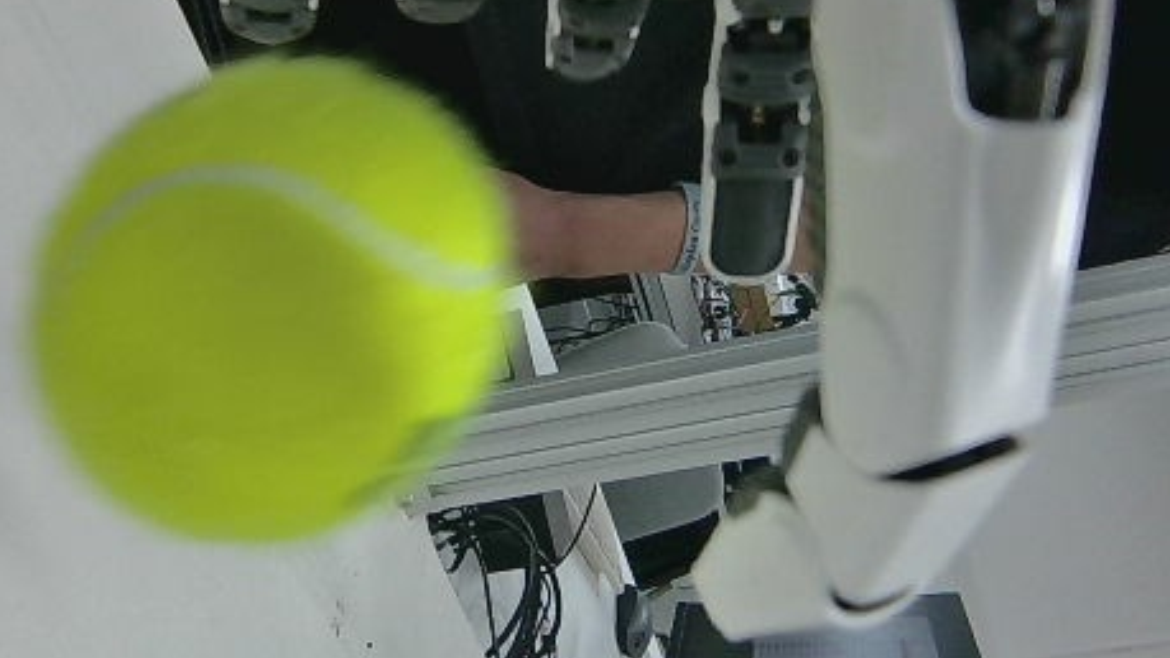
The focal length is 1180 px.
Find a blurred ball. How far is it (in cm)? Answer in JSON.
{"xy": [263, 309], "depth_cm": 13.1}
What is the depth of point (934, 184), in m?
0.088
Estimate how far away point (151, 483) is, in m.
0.140
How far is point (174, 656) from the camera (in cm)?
46.3
